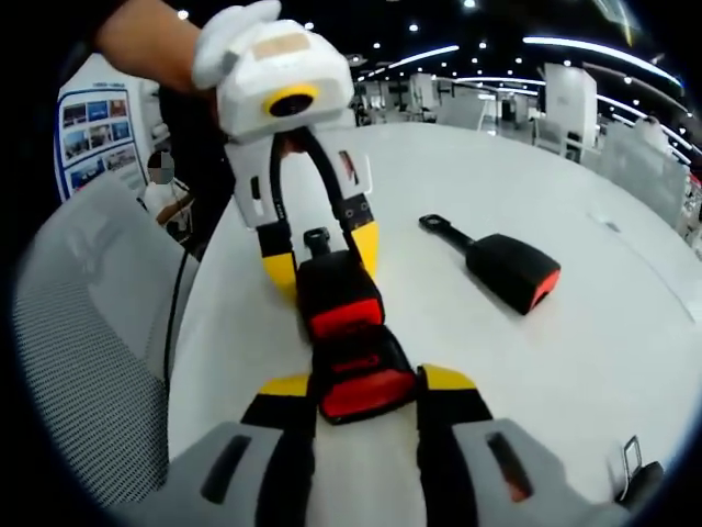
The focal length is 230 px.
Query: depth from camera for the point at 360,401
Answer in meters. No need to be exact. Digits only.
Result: 0.10
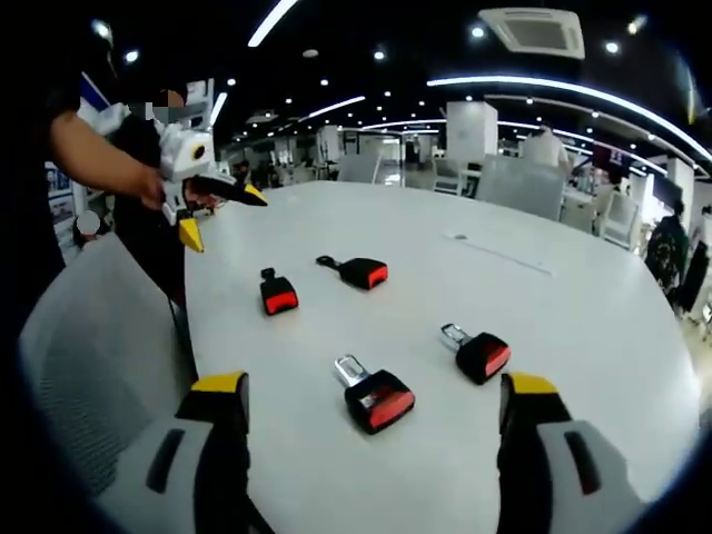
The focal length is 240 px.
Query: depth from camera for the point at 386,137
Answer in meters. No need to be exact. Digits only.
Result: 5.77
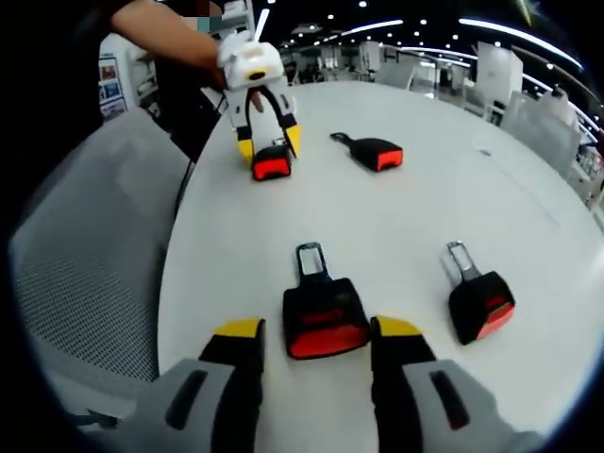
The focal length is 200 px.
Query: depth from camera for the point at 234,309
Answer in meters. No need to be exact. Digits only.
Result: 0.14
